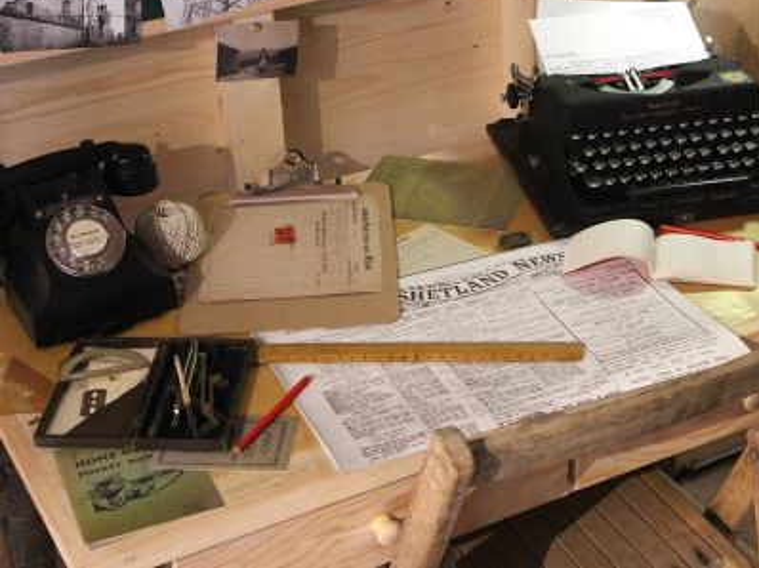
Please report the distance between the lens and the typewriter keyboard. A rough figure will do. 1.9 m
